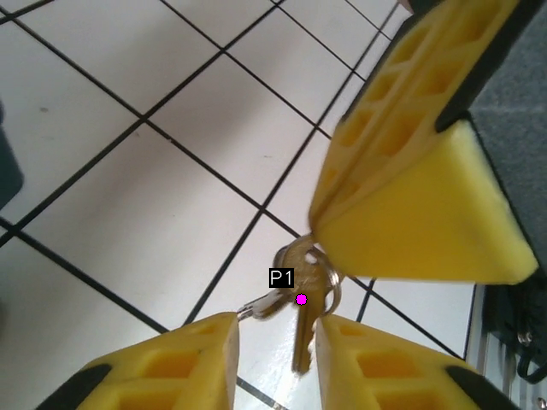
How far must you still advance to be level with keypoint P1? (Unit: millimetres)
To be level with keypoint P1, the gripper must still advance 6 millimeters.
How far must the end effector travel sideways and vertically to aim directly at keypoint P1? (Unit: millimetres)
The sideways and vertical offset from the gripper's axis to keypoint P1 is 7 millimeters to the right and 6 millimeters up.
